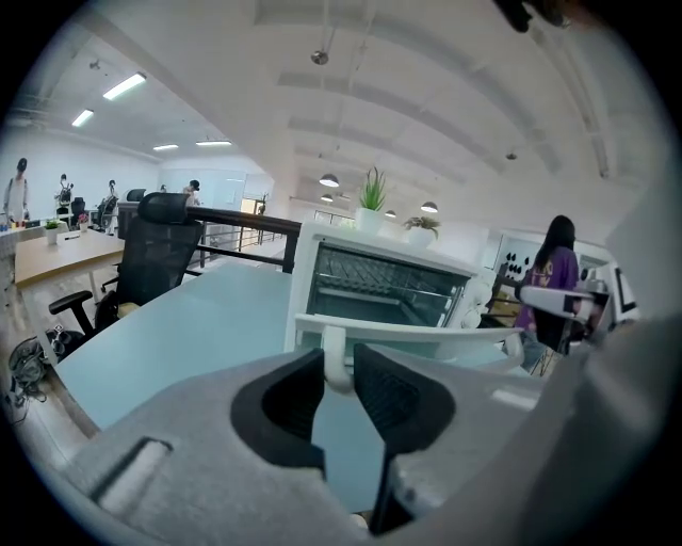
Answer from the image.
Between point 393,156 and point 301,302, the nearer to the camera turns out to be point 301,302.
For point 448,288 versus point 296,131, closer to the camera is point 448,288.
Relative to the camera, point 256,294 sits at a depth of 0.52 metres.
